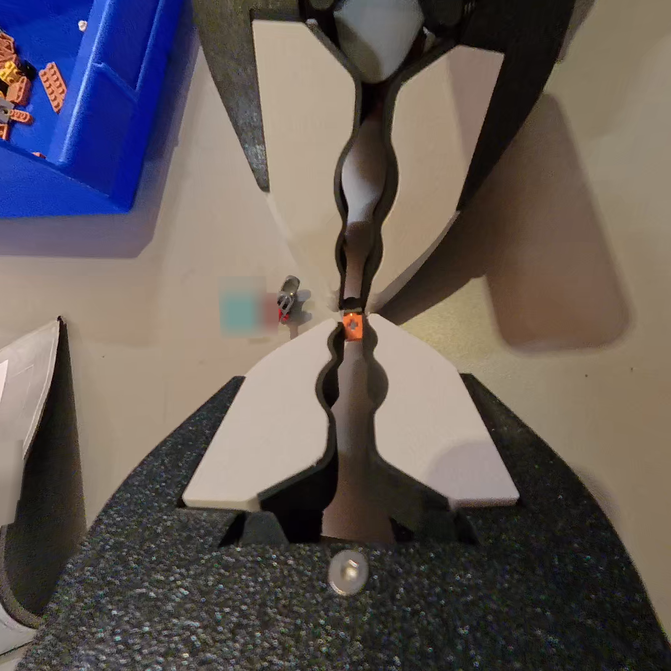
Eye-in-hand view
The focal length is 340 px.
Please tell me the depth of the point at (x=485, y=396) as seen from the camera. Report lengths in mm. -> Its depth is about 85 mm.
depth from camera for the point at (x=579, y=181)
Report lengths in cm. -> Depth: 14.1 cm.
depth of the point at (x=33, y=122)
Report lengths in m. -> I'd say 0.278 m.
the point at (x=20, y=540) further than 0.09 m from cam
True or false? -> true
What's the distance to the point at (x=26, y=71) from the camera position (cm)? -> The point at (x=26, y=71) sits about 28.5 cm away.
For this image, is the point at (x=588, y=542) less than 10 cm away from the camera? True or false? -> true
